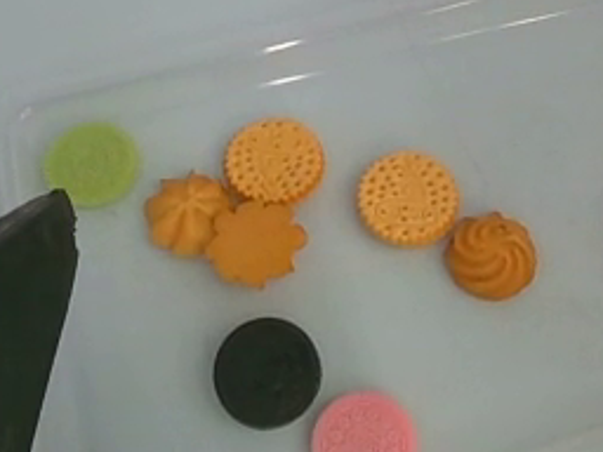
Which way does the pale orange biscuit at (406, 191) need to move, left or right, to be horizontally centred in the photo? Left.
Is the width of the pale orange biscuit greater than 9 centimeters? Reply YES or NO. NO.
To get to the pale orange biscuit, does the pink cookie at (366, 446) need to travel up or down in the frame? Up.
